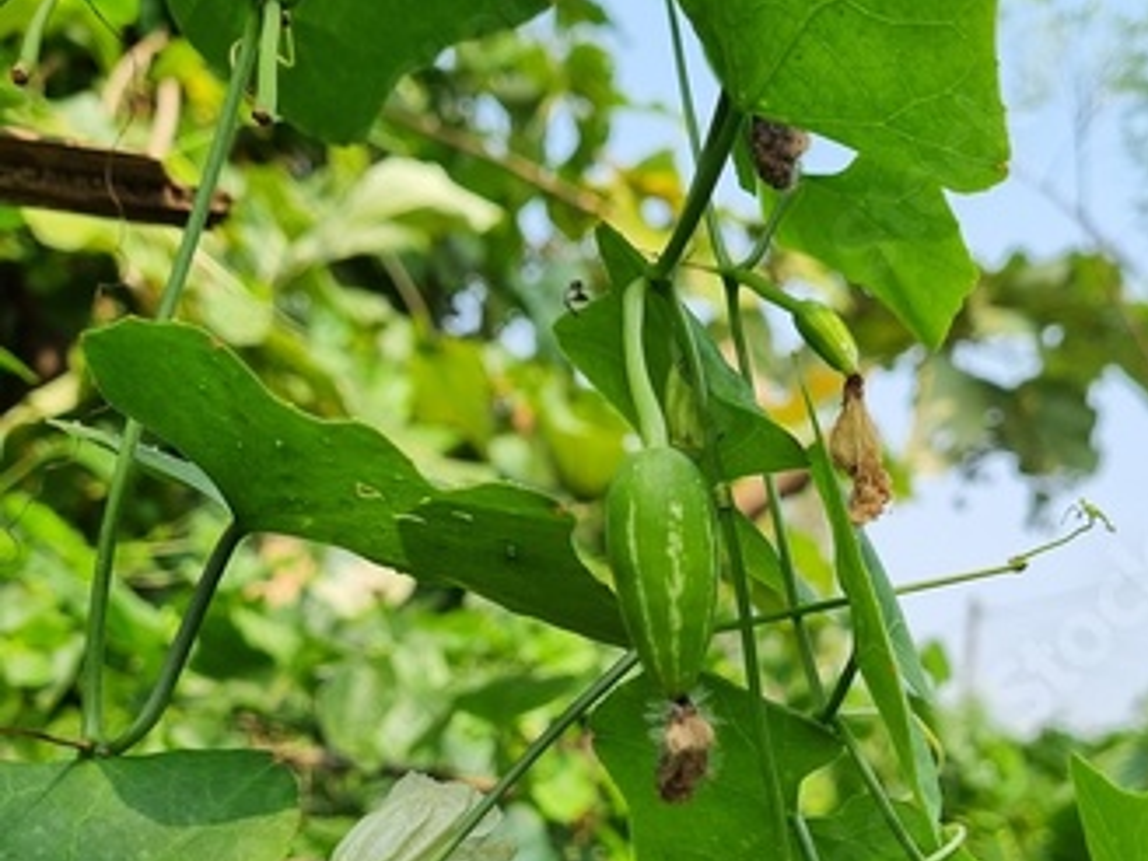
> Along the viewing direction, how far away is the thin green stem near (131, 432), in centimeters? Answer in a sentence.
The range from the camera to the thin green stem near (131, 432) is 46.2 cm.
> Depth reading at the large green leaf near (344, 481), in centimeters? Answer in a sentence.
From the viewpoint of this photo, the large green leaf near (344, 481) is 44.5 cm away.
> Next, the distance between the spot at pixel (922, 127) and the small unripe gourd near (663, 565). Use centimeters. Answer in a sentence.
The distance of the spot at pixel (922, 127) from the small unripe gourd near (663, 565) is about 7.5 cm.
> What is the depth value of the small unripe gourd near (663, 565), in centimeters? Answer in a sentence.
Judging by eye, the small unripe gourd near (663, 565) is 40.1 cm from the camera.
> Estimate the distance that separates the spot at pixel (512, 572) and the thin green stem near (131, 432). Use centimeters. Answer in a sentence.
The distance of the spot at pixel (512, 572) from the thin green stem near (131, 432) is about 6.5 cm.
> Give an estimate of the distance between the spot at pixel (911, 260) and the large green leaf near (344, 481). Use centimeters. Answer in a sentence.
Taking depth into account, the spot at pixel (911, 260) and the large green leaf near (344, 481) are 11.3 cm apart.
